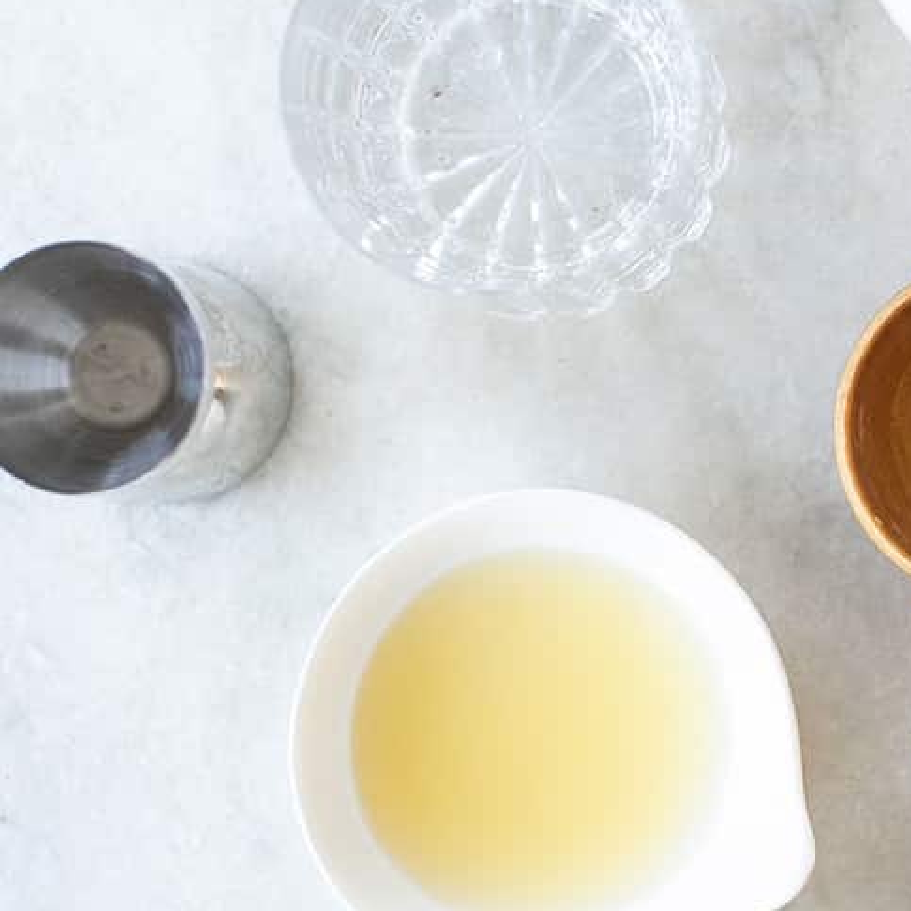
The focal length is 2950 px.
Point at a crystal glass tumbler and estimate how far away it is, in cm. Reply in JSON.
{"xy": [502, 99], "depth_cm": 63.9}
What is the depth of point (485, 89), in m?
0.639
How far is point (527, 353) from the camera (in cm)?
63.3
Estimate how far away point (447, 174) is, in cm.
63.9
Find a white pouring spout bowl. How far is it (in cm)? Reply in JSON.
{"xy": [687, 881], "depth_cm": 61.1}
